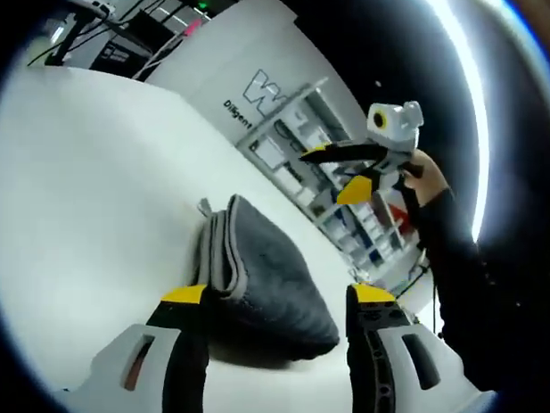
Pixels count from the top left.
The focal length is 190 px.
How far away from the viewer does the spot at column 356, row 115 sit in feet? No need to be exact.

About 9 feet.

